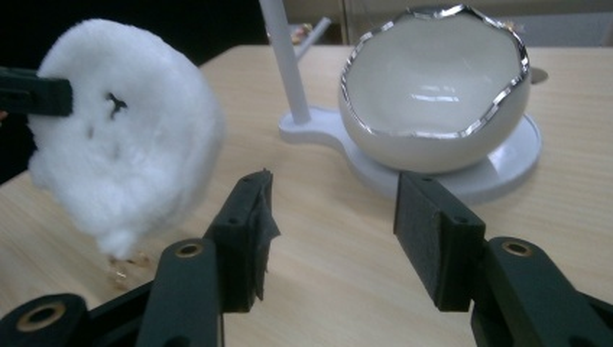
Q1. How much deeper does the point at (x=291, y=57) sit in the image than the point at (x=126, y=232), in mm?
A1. around 125 mm

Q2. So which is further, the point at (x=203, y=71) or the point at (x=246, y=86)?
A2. the point at (x=203, y=71)

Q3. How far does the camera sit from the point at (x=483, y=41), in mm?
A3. around 225 mm

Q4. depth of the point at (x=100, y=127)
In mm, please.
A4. around 197 mm

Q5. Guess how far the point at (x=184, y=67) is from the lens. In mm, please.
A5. around 181 mm

